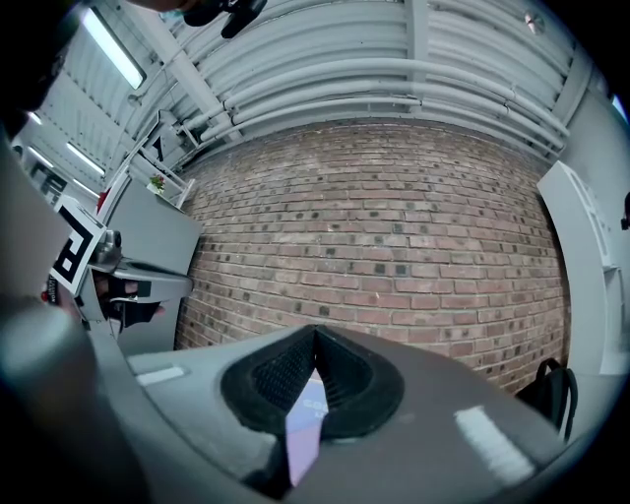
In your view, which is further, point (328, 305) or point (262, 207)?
point (262, 207)

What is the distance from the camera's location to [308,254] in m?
0.630

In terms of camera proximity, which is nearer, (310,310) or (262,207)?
(310,310)

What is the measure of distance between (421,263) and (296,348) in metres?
0.600

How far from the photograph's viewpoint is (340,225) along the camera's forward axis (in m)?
0.638

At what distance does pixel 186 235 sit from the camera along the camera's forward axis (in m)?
0.700

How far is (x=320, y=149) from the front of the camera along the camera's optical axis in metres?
0.861

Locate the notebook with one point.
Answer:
(308, 421)

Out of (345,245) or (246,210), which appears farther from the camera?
(246,210)

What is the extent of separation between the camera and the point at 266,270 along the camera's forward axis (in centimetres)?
65.6

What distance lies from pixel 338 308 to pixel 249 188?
2.934ft

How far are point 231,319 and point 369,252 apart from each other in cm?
69.0

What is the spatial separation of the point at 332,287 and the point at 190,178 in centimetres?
195.7

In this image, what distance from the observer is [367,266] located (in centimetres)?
55.2

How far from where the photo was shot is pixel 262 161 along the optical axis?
97.3cm

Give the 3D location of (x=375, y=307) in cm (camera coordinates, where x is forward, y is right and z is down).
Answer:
(49.8, 21.9, 19.9)

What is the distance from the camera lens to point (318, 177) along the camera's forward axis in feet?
2.523

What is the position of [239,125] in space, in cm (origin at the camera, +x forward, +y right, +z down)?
(99.6, -66.7, -112.9)
